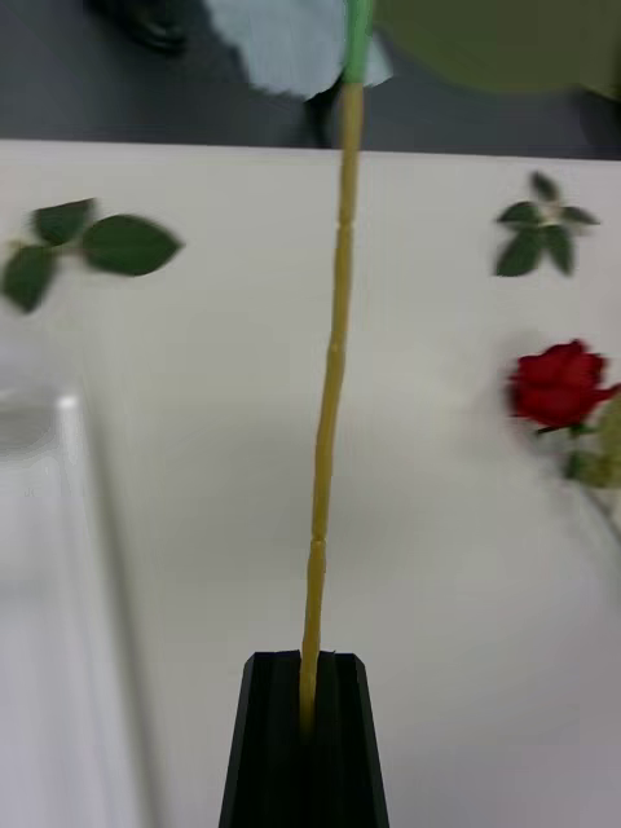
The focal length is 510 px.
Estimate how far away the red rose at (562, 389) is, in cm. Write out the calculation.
Real size ~ 6.4 cm
Edges: (548, 349), (575, 423)
Size in the image = sqrt((575 - 548)**2 + (423 - 349)**2) = 79 px
Depth = focal length * real size / size in the image = 510 * 6.4 / 79 = 41.3 cm
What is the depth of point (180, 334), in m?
0.374
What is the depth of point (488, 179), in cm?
52.6
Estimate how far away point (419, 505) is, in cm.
39.8
